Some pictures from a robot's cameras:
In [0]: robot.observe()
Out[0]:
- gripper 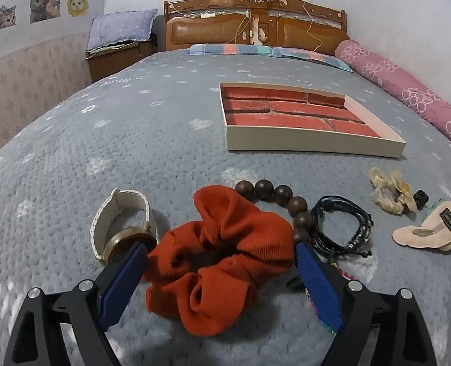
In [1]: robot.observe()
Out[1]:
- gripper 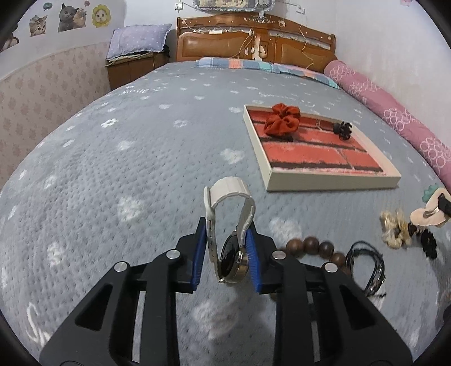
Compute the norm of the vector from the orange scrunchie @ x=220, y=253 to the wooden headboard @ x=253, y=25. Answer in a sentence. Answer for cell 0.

That's roughly 1986 millimeters.

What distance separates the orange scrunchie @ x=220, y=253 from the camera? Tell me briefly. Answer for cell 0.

Somewhere near 126 millimeters.

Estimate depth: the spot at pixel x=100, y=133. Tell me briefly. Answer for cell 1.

Roughly 323 millimeters.

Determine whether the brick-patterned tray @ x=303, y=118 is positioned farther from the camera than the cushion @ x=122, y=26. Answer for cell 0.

Nope.

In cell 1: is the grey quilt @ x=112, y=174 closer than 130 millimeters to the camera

Nope.

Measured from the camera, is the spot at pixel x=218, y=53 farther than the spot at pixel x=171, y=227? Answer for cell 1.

Yep.

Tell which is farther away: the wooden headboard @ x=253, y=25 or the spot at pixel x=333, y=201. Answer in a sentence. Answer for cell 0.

The wooden headboard @ x=253, y=25 is the farther one.

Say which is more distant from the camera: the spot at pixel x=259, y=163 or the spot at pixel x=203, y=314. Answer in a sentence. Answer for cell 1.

That would be the spot at pixel x=259, y=163.

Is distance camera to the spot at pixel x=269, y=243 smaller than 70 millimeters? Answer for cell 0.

Nope.

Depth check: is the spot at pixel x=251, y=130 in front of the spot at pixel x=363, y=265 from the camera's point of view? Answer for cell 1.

Nope.

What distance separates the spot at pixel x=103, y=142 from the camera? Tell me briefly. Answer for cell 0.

About 283 millimeters from the camera.

